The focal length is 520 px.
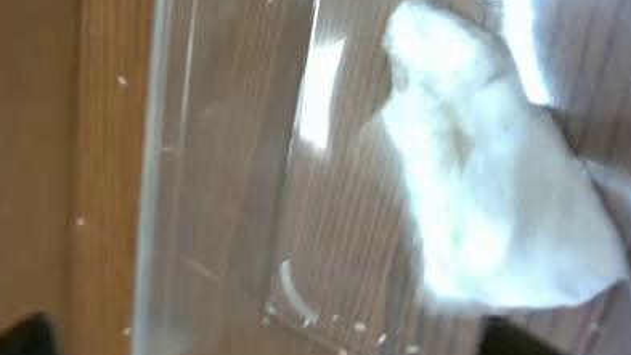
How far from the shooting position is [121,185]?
0.365 metres

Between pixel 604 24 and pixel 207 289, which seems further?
pixel 207 289

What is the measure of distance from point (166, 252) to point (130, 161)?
6.8cm

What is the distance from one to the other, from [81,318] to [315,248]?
252 millimetres

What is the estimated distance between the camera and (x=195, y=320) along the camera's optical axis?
35.8cm

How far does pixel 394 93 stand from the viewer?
0.822 feet

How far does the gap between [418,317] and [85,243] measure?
26.8 centimetres

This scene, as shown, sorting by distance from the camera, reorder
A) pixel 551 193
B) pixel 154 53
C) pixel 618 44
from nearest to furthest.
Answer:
1. pixel 618 44
2. pixel 551 193
3. pixel 154 53

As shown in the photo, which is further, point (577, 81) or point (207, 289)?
point (207, 289)

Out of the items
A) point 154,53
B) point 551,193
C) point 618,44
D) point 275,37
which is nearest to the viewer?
point 618,44

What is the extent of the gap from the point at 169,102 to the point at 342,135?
0.400 feet

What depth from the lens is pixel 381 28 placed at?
0.813 ft

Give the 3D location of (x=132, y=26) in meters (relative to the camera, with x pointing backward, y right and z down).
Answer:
(-0.325, -0.119, -0.098)

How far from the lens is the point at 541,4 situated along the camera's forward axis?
216 millimetres

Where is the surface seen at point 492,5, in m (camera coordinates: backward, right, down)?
(-0.224, 0.074, -0.073)

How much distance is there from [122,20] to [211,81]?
0.083m

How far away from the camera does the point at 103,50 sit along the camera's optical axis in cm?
34.2

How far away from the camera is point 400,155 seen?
0.258 meters

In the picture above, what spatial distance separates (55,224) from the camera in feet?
1.295

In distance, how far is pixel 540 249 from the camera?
0.228 metres

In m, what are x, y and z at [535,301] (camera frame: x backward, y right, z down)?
(-0.242, 0.096, 0.054)

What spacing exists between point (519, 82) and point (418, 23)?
50mm

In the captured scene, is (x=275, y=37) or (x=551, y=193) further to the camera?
(x=275, y=37)
